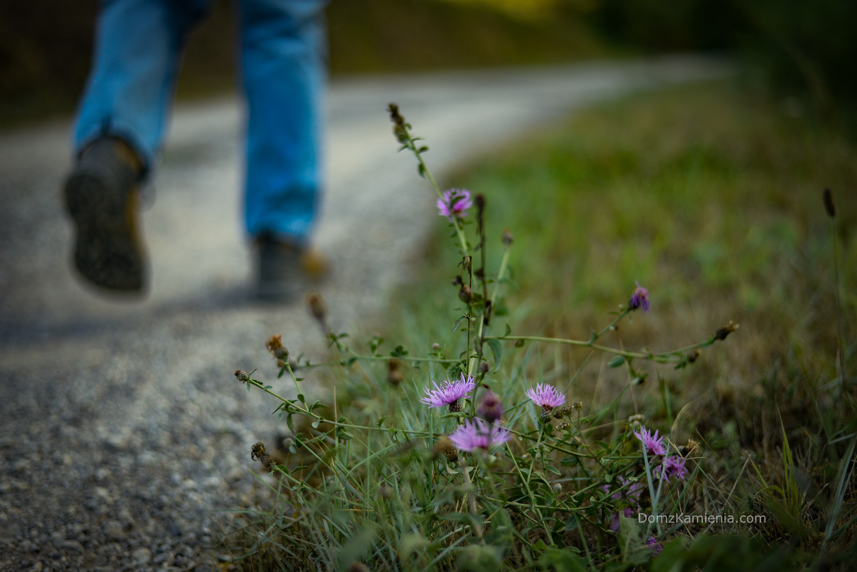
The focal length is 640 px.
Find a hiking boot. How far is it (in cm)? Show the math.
Location: (106, 216)
Opposite edges: (99, 139), (115, 290)
Span in pixels = √((115 − 99)² + (290 − 139)²) = 152 px
True span ≈ 27.0 cm
Depth = focal length × true span ÷ span in pixels = 640 × 27.0 ÷ 152 = 113.7 cm
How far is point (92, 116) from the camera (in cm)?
119.0
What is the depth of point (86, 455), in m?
0.864
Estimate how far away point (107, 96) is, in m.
1.191
